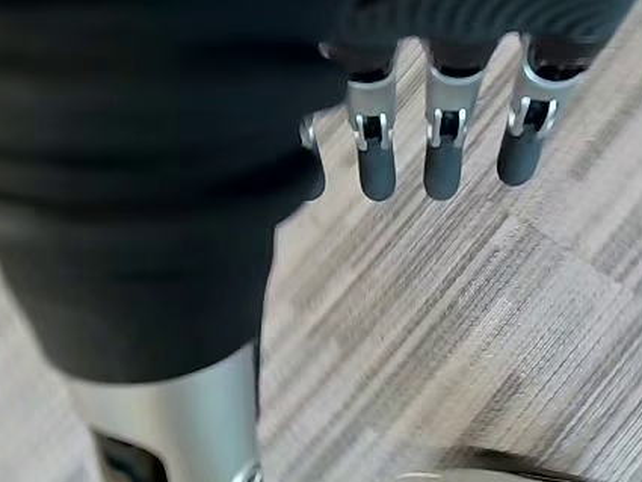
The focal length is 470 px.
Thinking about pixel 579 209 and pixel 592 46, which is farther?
pixel 579 209

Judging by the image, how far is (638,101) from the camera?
1.972ft

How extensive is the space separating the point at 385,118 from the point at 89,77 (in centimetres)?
10.8

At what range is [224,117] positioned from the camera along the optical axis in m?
0.05

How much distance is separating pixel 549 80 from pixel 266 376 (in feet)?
1.85

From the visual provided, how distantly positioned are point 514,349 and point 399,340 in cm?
13.9

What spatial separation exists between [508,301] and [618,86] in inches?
12.44

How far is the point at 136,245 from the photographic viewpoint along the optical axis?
0.05 m

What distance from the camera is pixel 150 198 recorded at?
0.05 metres

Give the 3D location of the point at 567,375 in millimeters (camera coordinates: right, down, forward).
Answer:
(289, 158, 527)

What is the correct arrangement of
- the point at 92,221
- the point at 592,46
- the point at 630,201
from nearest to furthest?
the point at 92,221 → the point at 592,46 → the point at 630,201

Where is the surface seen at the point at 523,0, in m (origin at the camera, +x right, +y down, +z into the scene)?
(0.027, -0.032, 0.065)

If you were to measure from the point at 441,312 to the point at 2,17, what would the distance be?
576 millimetres

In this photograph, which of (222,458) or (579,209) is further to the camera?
(579,209)

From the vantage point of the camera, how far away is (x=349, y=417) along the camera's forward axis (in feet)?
1.86

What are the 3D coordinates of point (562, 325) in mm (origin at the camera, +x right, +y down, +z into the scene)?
(290, 101, 544)

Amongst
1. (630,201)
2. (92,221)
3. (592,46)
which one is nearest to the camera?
(92,221)

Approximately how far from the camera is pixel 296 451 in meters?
0.57

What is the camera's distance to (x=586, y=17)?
7.0 cm

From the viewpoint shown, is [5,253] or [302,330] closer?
[5,253]

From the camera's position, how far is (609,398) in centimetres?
51.0

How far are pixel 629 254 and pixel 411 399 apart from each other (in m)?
0.32

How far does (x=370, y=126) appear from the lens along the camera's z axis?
0.491 ft
